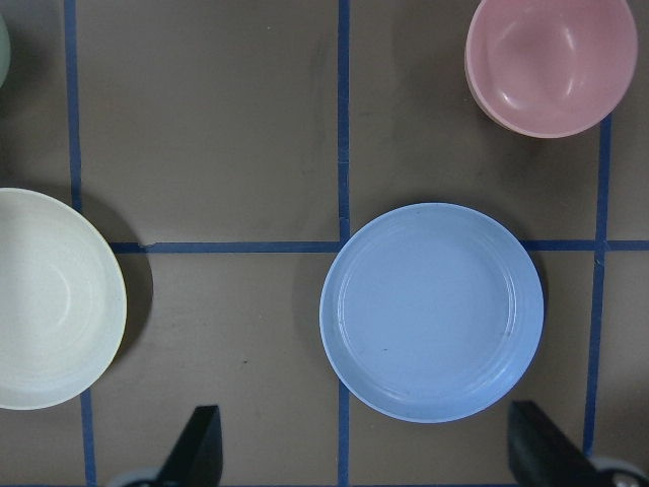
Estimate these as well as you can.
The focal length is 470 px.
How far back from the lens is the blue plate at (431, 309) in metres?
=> around 0.440 metres
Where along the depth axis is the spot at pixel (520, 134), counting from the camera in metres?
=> around 0.430 metres
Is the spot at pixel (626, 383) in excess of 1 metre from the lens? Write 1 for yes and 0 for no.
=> 0
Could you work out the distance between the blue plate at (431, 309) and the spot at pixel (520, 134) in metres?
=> around 0.181 metres
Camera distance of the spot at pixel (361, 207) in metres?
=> around 0.435 metres
